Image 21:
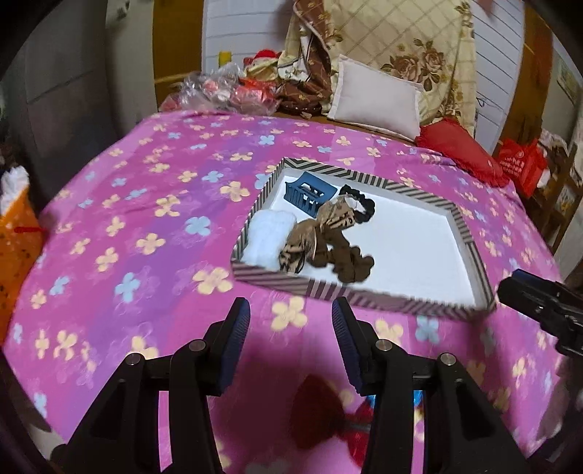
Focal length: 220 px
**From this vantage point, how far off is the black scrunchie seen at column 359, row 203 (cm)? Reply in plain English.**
The camera is 34.7 centimeters from the black scrunchie seen at column 359, row 203.

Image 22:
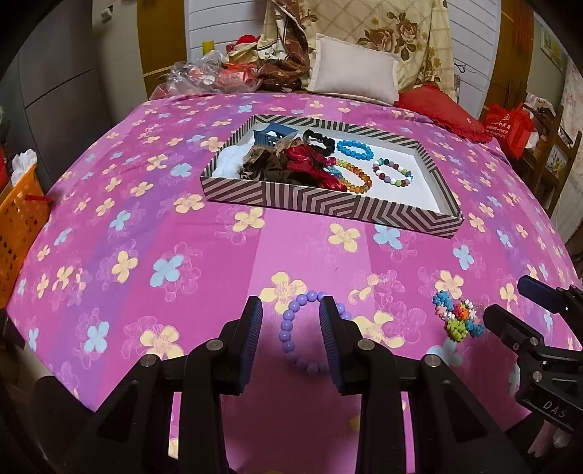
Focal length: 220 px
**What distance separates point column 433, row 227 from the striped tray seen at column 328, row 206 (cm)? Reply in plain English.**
About 13.5 centimeters apart.

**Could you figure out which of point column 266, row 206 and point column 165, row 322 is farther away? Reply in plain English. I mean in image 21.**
Farther: point column 266, row 206

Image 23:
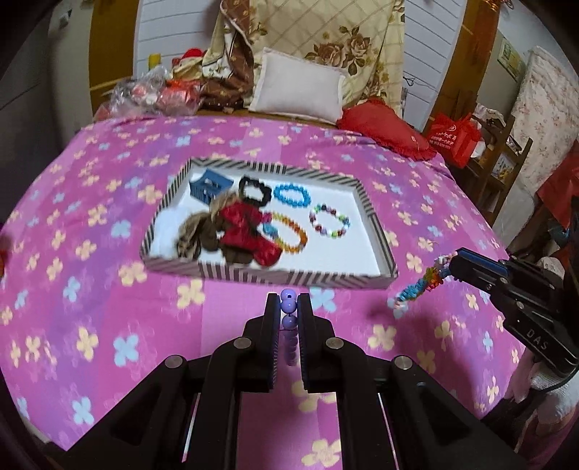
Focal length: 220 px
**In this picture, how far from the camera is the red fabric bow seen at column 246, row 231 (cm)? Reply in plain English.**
27.3 centimeters from the camera.

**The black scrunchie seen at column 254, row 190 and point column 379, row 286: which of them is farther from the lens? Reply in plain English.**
The black scrunchie seen at column 254, row 190.

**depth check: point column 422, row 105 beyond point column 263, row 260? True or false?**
True.

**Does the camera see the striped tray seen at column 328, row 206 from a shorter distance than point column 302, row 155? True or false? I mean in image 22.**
True.

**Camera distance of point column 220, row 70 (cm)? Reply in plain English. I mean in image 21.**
Roughly 70.9 centimeters.

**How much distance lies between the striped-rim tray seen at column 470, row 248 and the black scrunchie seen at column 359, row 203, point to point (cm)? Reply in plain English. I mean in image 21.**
It's about 20.2 centimeters.

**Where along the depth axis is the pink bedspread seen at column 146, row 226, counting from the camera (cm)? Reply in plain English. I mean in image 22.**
24.1 centimeters.

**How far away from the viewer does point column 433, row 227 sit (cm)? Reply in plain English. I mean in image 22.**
Around 23.6 centimeters.

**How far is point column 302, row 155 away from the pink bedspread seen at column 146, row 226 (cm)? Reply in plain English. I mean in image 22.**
It comes to 22.9 centimeters.

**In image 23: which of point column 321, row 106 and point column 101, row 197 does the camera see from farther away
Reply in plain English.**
Point column 321, row 106 is further away.

